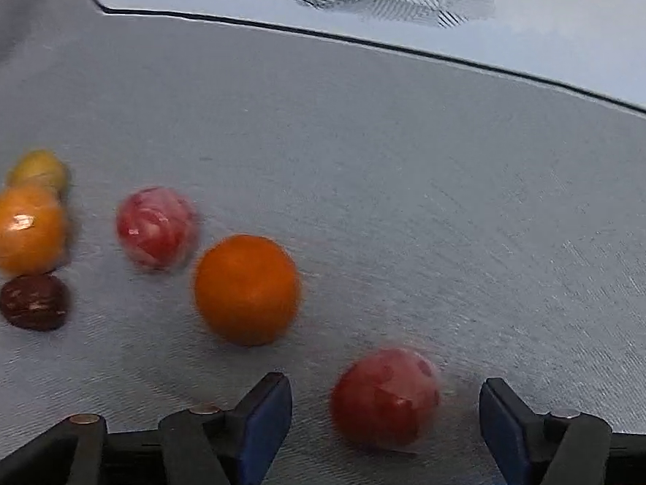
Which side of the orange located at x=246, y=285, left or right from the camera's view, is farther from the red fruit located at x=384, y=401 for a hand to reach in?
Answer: left
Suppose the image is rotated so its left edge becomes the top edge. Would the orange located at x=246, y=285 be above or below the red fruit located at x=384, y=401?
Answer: above
